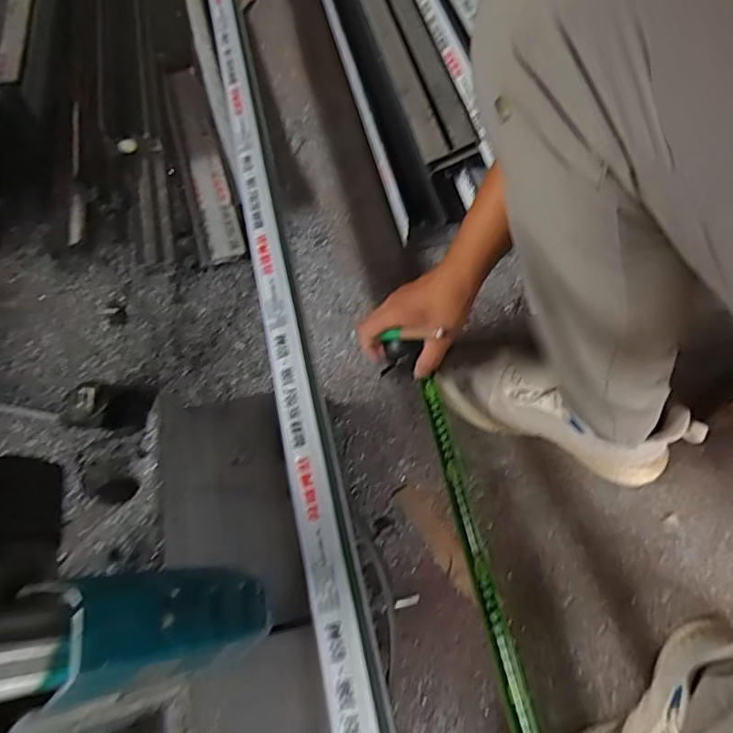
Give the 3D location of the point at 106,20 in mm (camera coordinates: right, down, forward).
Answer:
(-408, -545, 808)

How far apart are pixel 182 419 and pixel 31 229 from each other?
50.0 centimetres

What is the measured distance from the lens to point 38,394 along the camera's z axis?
0.683m

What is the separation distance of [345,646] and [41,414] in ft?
1.535

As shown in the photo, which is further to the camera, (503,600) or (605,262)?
(503,600)

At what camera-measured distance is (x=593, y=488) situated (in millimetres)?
608

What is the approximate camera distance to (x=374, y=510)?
23.41 inches

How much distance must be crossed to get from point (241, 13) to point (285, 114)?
36.9 cm

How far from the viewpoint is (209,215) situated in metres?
0.772

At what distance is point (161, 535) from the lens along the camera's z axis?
456 mm

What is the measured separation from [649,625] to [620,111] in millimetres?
519

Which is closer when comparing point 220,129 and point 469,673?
point 469,673

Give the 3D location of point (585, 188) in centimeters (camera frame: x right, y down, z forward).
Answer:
(13.0, -10.6, 30.1)

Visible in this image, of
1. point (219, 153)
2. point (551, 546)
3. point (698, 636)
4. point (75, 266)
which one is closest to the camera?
point (698, 636)

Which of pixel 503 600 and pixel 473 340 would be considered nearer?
pixel 503 600

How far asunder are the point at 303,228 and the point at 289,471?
41.1 cm

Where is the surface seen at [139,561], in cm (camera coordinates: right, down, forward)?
(-21.0, 18.0, 48.5)

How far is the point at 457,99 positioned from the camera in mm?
750

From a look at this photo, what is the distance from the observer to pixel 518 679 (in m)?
0.448

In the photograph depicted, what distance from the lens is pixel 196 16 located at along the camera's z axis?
2.934ft

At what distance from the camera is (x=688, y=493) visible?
60.0 centimetres

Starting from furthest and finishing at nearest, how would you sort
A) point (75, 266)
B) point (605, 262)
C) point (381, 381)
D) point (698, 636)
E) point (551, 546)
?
point (75, 266), point (381, 381), point (551, 546), point (698, 636), point (605, 262)

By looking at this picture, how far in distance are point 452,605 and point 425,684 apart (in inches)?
3.05
